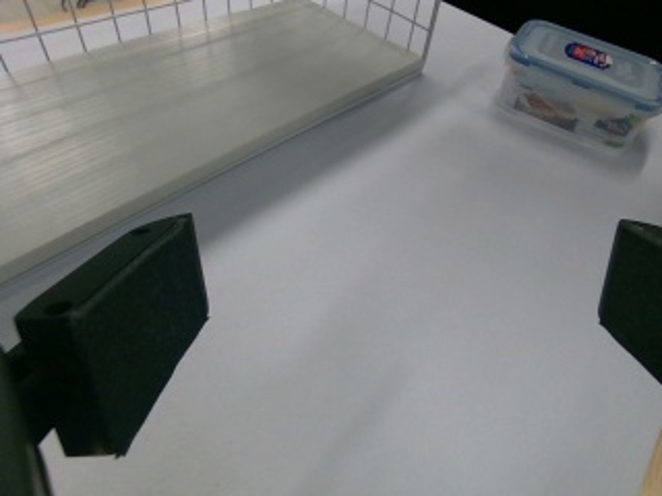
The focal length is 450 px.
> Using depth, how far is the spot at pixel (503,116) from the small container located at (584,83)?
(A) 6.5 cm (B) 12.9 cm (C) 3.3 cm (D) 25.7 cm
A
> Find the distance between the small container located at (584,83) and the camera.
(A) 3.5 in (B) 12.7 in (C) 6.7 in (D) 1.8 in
B
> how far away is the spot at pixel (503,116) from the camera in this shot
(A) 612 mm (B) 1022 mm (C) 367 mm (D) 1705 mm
C
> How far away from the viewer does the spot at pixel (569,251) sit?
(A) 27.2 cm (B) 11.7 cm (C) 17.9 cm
A
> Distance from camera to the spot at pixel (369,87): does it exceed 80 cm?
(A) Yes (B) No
B
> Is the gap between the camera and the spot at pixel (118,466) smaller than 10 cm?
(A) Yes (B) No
B
